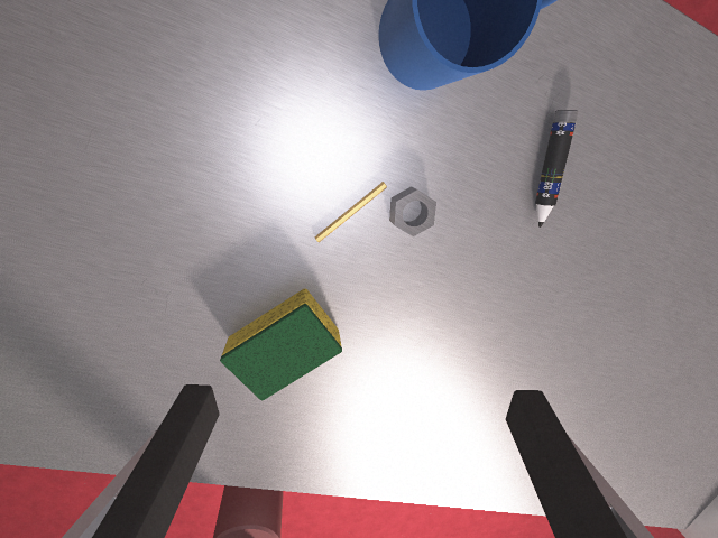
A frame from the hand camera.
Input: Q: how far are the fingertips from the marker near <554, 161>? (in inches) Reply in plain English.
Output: The distance from the fingertips to the marker near <554, 161> is 12.7 inches.
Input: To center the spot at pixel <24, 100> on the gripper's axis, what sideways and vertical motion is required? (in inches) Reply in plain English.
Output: To point right at the spot at pixel <24, 100>, I need to shift 10.2 inches left and 2.6 inches up.
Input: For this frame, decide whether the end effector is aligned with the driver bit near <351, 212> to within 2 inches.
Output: yes
